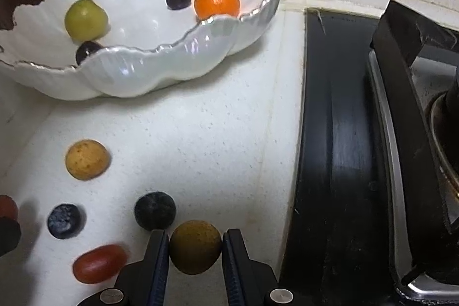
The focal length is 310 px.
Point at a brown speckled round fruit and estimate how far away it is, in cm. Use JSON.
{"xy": [87, 158], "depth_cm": 17.8}
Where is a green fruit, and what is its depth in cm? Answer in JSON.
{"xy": [84, 20], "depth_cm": 28.1}
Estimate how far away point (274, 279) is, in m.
0.090
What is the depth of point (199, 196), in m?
0.172
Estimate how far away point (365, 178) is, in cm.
15.6
